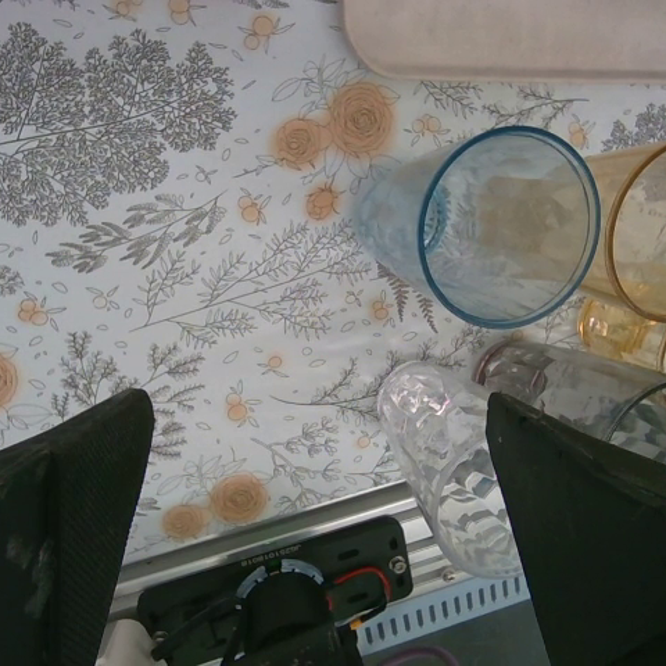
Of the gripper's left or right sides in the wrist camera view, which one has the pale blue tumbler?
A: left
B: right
B
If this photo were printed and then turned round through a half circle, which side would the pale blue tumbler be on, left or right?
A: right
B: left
B
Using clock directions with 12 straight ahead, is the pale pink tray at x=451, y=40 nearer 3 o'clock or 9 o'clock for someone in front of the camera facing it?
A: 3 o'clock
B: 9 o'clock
B
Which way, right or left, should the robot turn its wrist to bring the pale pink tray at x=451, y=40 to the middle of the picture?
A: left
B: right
B
